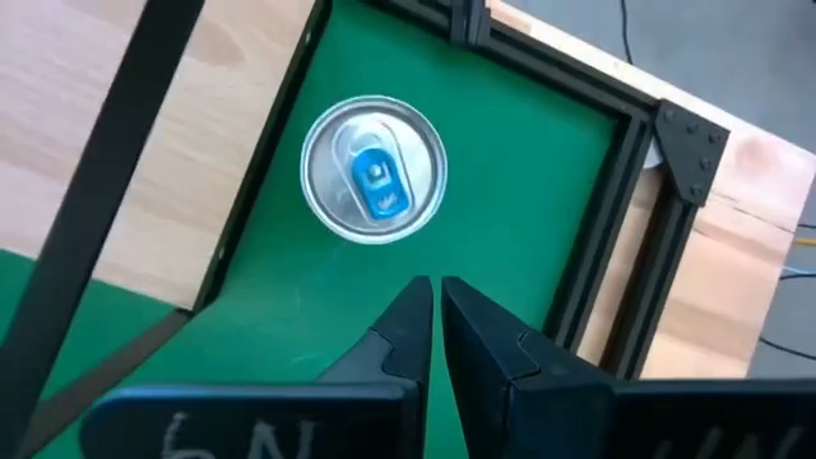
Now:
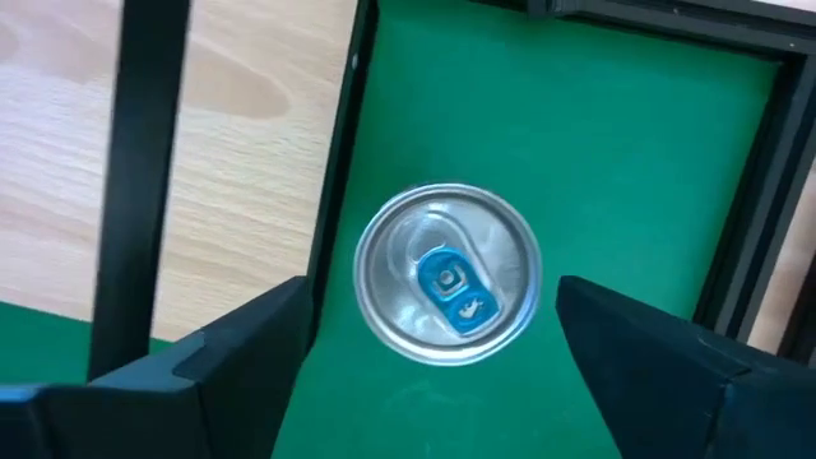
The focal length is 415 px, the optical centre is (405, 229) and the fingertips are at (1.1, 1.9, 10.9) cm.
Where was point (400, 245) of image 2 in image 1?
[344, 138]
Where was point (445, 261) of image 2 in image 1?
[377, 157]
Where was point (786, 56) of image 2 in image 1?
[619, 116]
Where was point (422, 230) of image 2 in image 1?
[363, 130]
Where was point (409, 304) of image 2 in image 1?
[340, 190]
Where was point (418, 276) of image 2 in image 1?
[353, 164]
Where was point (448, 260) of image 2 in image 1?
[380, 157]
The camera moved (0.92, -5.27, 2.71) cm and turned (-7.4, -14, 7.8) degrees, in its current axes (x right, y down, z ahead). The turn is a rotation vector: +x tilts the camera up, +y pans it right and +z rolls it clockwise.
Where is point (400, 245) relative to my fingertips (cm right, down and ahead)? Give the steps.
Match in image 1: (344, 138)
Lens distortion: small
Corrected for the turn = (344, 138) rotated by (7.4, 14, -7.8) degrees = (430, 83)
Disparity in y = 83 - 245 = -162 px
Pixels from centre = 83 - 229 = -146 px
Depth = (focal length × move down - pixels from centre × move ahead) / disparity = (415 × (-5.27) - (-146) × 2.71) / (-162) = (-2187.05 - (-395.66)) / (-162) = -1791.39 / (-162) = 11.1 cm
Right of the camera = (x - centre x) × depth / focal length = (400 - 405) × 11.1 / 415 = -0.1 cm
Down from the camera = (y - centre y) × depth / focal length = (245 - 229) × 11.1 / 415 = 0.4 cm
Offset = (right, down, depth) - fingertips = (-0.1, 0.4, 11.1) - (1.1, 1.9, 10.9) = (-1.2, -1.5, 0.2) cm
Would closing now pinch that exact spot? maybe
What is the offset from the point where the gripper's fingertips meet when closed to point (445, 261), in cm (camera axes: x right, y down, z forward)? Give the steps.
Match in image 1: (377, 157)
Lens distortion: small
Corrected for the turn = (377, 157) rotated by (7.4, 14, -7.8) degrees = (466, 97)
Disparity in y = 97 - 261 = -164 px
Pixels from centre = 97 - 229 = -132 px
Depth = (focal length × move down - pixels from centre × move ahead) / disparity = (415 × (-5.27) - (-132) × 2.71) / (-164) = (-2187.05 - (-357.72)) / (-164) = -1829.33 / (-164) = 11.2 cm
Right of the camera = (x - centre x) × depth / focal length = (445 - 405) × 11.2 / 415 = 1.1 cm
Down from the camera = (y - centre y) × depth / focal length = (261 - 229) × 11.2 / 415 = 0.9 cm
Offset = (right, down, depth) - fingertips = (1.1, 0.9, 11.2) - (1.1, 1.9, 10.9) = (0.0, -1.0, 0.3) cm
Would closing now pinch that exact spot? maybe
